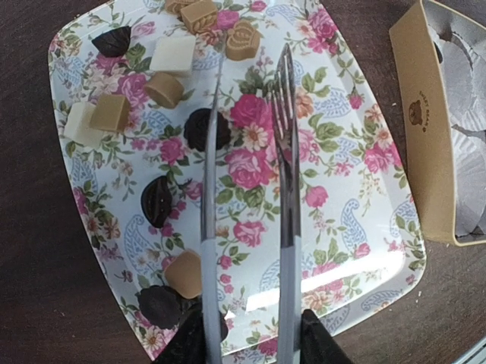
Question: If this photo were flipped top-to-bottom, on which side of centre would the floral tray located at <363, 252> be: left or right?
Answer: right

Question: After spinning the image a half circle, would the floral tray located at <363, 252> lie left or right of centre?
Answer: left

